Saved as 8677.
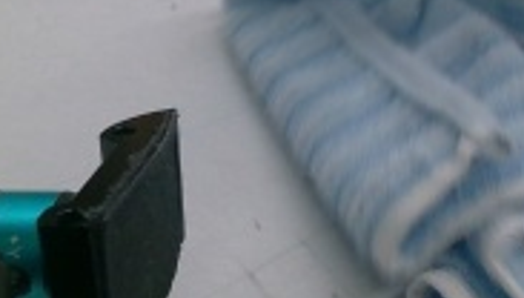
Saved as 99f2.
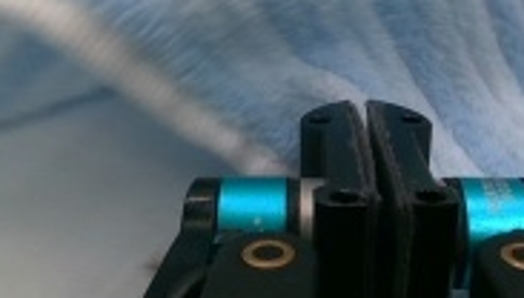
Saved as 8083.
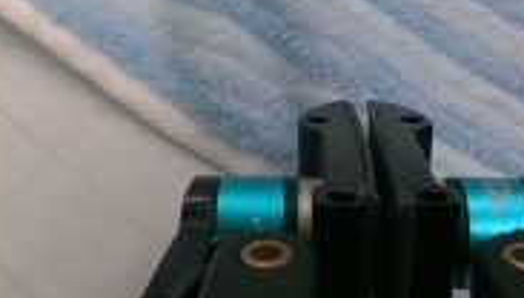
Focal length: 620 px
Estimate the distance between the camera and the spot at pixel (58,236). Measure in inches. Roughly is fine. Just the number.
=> 4
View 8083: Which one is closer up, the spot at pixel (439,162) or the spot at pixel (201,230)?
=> spot at pixel (201,230)
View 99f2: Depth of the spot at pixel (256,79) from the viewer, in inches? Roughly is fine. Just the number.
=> 4
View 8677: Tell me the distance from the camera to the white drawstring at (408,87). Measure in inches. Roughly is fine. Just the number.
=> 8
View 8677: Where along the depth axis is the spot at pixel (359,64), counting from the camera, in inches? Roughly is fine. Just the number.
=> 8
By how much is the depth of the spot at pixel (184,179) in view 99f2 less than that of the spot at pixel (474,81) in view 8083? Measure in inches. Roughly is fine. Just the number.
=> 1
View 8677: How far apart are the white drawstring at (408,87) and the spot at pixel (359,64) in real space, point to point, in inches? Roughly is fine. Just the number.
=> 1
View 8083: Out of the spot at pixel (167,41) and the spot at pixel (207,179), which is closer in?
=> spot at pixel (207,179)
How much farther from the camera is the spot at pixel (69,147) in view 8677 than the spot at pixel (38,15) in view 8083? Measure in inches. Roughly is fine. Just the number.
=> 3
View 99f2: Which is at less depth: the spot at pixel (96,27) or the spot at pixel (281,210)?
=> spot at pixel (281,210)
